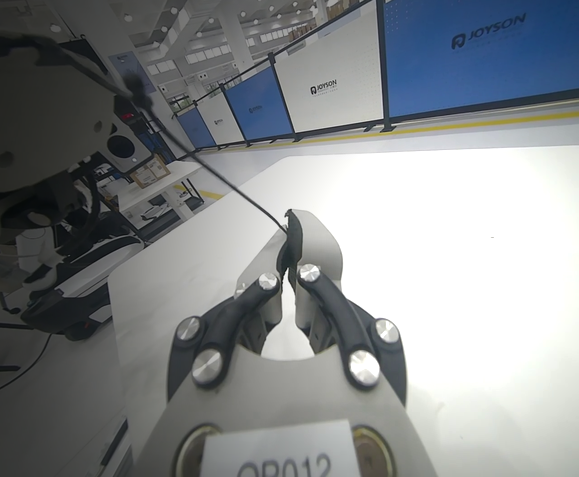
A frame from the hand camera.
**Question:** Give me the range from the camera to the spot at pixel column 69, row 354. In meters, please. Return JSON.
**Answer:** {"estimate_m": 1.27}

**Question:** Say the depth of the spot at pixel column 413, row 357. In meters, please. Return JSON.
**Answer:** {"estimate_m": 0.16}

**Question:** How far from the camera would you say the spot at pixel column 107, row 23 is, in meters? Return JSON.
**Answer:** {"estimate_m": 3.66}

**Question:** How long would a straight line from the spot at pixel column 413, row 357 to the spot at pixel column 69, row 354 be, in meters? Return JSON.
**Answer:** {"estimate_m": 2.01}

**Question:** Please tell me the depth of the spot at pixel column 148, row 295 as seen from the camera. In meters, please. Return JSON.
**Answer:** {"estimate_m": 0.34}

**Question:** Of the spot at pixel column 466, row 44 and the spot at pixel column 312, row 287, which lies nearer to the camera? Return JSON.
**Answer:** {"estimate": "spot at pixel column 312, row 287"}

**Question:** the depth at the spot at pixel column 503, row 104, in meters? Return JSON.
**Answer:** {"estimate_m": 1.63}

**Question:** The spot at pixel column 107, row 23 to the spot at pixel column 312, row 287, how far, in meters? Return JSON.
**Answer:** {"estimate_m": 6.25}

